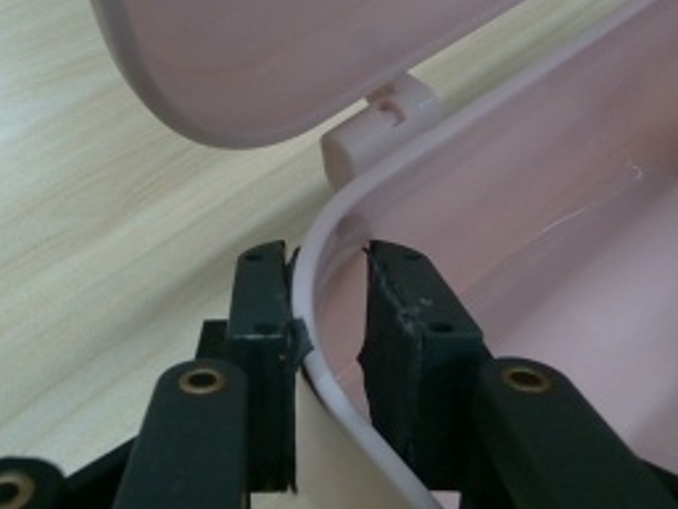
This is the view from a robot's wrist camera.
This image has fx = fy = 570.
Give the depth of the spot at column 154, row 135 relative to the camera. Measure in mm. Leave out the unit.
247
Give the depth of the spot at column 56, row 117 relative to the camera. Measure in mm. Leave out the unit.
246
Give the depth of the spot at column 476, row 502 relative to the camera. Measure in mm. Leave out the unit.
73
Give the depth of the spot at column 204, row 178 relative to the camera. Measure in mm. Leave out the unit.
239
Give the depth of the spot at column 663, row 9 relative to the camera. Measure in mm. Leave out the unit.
161
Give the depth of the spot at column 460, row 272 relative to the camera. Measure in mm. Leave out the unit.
220
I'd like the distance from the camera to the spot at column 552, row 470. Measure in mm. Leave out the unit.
58
